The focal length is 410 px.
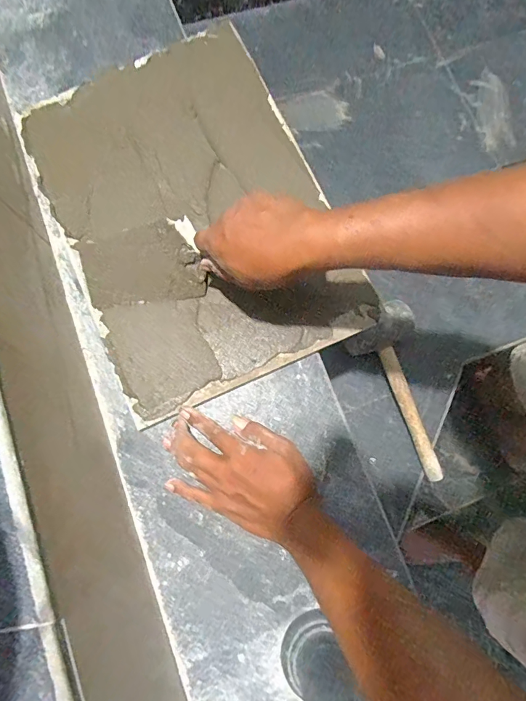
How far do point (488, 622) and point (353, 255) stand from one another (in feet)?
2.494

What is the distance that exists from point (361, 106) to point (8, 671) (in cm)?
99.5

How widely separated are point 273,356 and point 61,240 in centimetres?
30.8

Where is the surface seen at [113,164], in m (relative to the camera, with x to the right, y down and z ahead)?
(-0.196, -0.244, 0.537)

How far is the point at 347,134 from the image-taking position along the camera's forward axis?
835 millimetres

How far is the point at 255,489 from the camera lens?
0.425 meters

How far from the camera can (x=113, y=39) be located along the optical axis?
0.605 metres

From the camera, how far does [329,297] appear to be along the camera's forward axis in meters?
0.500

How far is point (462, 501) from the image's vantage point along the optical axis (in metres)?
0.883

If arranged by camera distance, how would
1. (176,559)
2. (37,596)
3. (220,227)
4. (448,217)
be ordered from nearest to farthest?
(37,596) → (448,217) → (220,227) → (176,559)

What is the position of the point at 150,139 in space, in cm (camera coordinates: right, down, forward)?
(-14.9, -28.0, 54.4)

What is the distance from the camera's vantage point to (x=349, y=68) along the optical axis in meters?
0.871

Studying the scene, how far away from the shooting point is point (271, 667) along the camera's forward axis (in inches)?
17.11

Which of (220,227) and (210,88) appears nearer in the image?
(220,227)

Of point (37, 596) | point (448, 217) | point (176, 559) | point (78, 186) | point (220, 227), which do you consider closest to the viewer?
point (37, 596)

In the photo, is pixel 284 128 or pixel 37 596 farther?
pixel 284 128

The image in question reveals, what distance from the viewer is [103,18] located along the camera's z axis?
613 millimetres

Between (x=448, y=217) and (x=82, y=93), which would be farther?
(x=82, y=93)

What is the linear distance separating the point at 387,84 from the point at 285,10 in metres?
0.275

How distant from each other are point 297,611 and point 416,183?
29.80 inches

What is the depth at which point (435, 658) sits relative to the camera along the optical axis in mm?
267

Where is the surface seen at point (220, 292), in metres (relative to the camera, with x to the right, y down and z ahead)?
(-0.052, -0.070, 0.502)

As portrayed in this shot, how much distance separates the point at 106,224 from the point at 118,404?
227 millimetres
